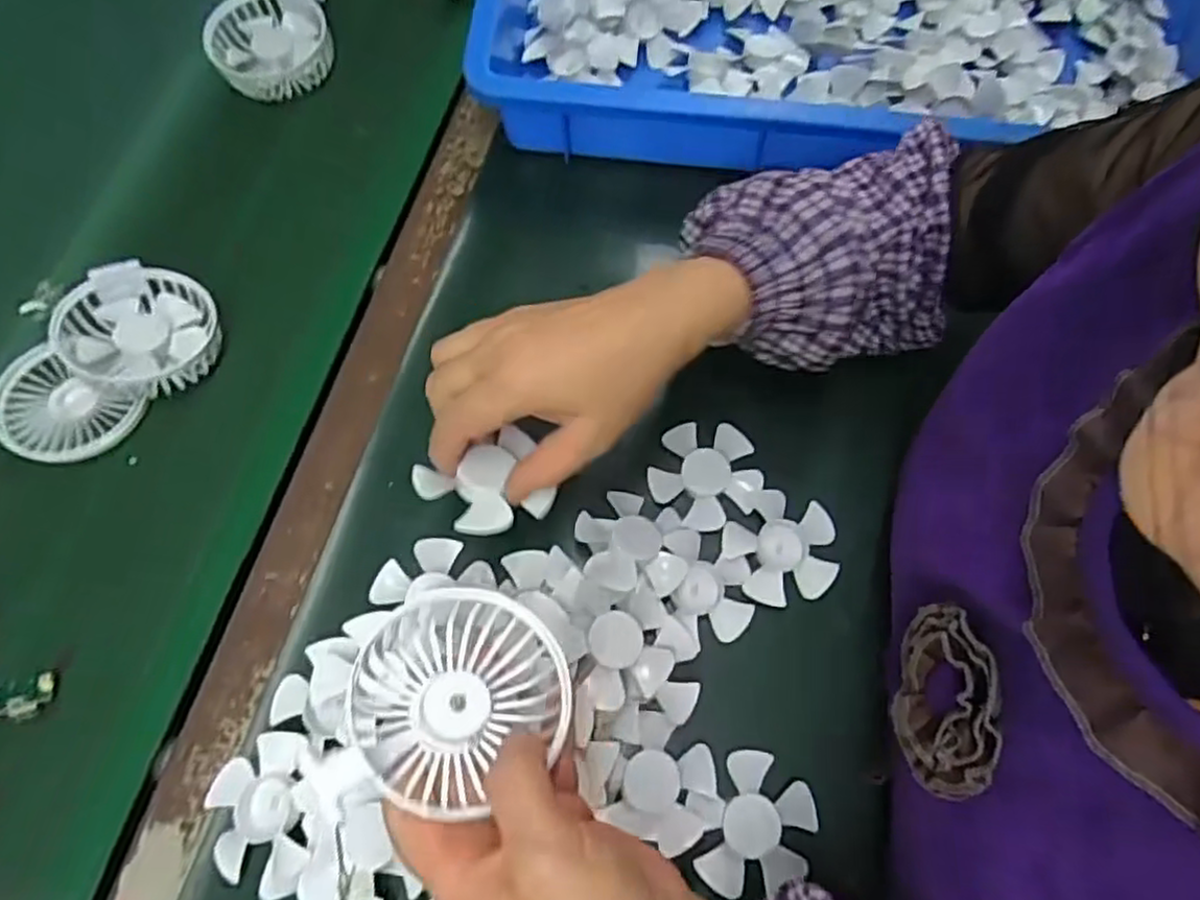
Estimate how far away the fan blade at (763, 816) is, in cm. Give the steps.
Endpoints: (738, 749), (737, 899)
Actual span: about 8.1 cm
Apparent span = sqrt((738 - 737)^2 + (899 - 749)^2) = 150 px
Focal length: about 730 px
Distance = focal length * actual span / apparent span = 730 * 8.1 / 150 = 39.4 cm
